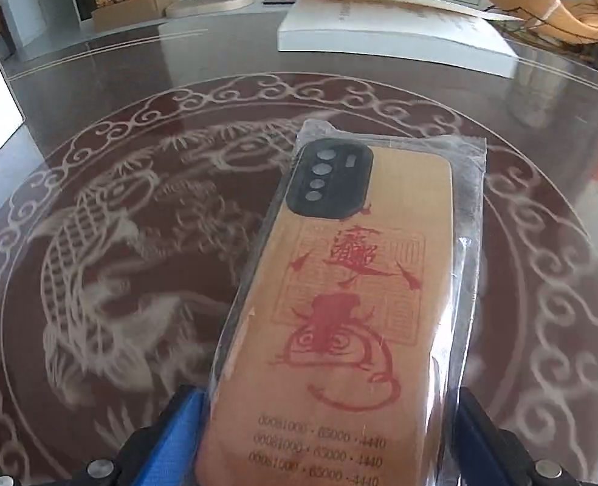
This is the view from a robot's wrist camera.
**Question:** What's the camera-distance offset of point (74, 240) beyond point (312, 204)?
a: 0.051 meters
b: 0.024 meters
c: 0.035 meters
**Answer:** c

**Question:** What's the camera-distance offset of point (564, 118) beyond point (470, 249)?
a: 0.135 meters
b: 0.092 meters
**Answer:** b

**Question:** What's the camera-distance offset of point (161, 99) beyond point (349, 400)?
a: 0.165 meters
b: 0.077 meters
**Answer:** a

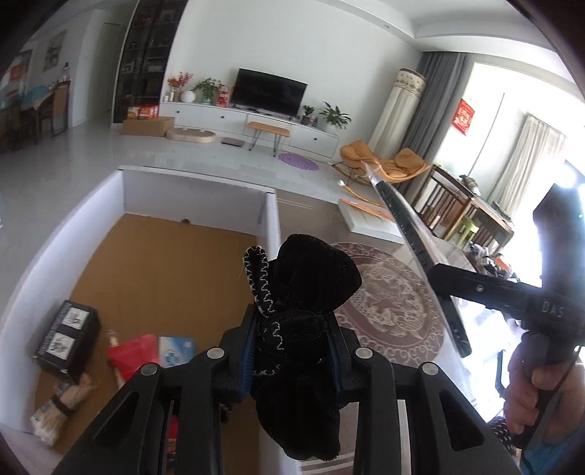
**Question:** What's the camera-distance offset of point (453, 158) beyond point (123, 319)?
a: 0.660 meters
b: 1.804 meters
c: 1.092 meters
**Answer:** b

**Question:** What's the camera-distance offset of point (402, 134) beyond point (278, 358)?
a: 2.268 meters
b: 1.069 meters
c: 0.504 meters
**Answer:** a

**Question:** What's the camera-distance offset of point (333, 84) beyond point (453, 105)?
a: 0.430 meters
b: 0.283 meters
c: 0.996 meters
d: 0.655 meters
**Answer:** d

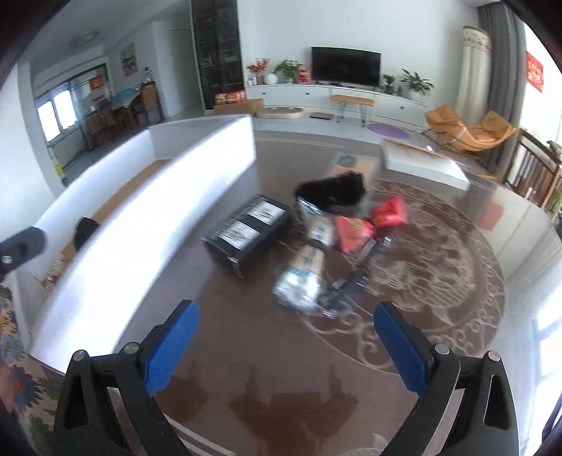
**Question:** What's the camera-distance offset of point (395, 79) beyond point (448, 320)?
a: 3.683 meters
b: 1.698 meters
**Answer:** b

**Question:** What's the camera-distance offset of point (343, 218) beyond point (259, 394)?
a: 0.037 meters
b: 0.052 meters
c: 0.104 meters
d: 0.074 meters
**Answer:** c

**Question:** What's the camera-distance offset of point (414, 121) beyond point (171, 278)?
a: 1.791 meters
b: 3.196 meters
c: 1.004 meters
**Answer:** a

